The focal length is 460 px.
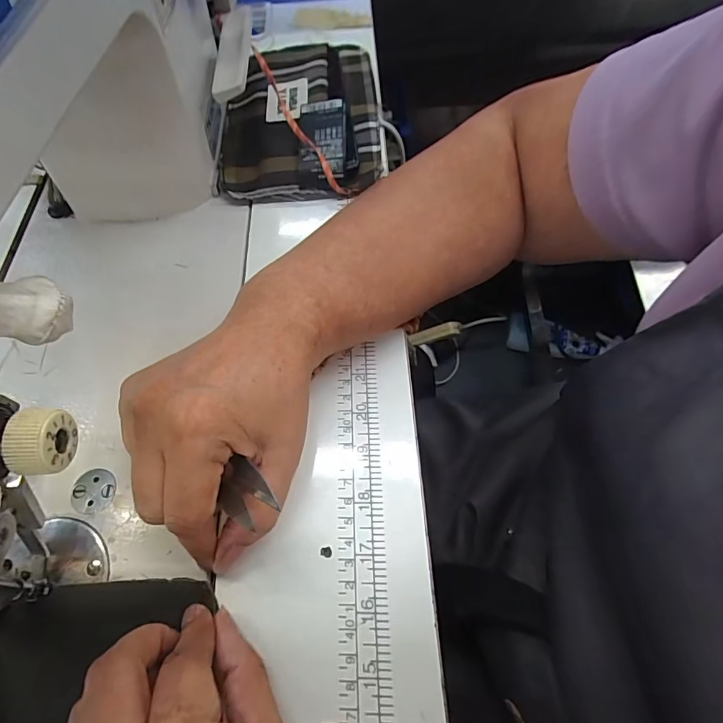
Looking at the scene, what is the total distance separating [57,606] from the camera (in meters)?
0.206

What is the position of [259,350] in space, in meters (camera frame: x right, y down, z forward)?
(-0.050, -0.005, 0.214)

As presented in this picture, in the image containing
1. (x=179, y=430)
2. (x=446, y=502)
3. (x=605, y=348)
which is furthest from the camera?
(x=605, y=348)

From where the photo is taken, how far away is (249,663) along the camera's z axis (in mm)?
187

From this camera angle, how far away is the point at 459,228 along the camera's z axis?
278 millimetres

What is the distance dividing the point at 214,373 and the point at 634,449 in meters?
0.197

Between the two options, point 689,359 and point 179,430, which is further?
point 689,359

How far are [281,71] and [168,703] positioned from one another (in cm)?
44.5

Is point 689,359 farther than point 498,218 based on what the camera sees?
No

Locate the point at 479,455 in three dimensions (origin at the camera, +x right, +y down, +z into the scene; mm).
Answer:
(102, 84, 422)

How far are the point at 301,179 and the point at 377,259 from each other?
0.131m

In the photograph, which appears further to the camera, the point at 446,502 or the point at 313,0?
the point at 313,0

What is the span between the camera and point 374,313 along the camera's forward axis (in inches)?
10.03

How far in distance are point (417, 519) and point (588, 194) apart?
0.659 ft

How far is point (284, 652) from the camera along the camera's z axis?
0.207m

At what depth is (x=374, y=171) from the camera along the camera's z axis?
36.0cm

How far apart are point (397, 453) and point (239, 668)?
125 millimetres

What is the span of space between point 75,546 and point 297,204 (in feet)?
0.883

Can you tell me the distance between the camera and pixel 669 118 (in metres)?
0.234

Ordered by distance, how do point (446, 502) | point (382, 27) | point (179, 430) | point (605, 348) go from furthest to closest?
1. point (605, 348)
2. point (382, 27)
3. point (446, 502)
4. point (179, 430)

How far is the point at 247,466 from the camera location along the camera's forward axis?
0.195m

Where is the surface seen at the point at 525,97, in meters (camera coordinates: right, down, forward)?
(0.101, -0.167, 0.303)

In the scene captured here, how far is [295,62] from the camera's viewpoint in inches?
16.00
